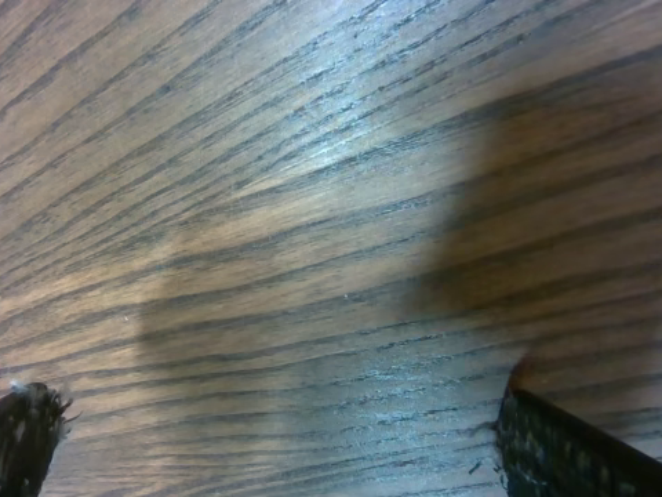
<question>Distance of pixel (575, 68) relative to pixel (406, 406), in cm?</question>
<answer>Approx. 7.6 cm</answer>
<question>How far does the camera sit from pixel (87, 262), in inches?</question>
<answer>Approx. 4.6 in</answer>
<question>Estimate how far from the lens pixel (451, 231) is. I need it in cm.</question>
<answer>Approx. 9.2 cm</answer>
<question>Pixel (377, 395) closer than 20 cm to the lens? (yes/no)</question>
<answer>Yes</answer>
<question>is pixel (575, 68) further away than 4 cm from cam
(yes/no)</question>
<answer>Yes</answer>
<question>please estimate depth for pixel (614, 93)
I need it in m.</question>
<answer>Approx. 0.079 m</answer>
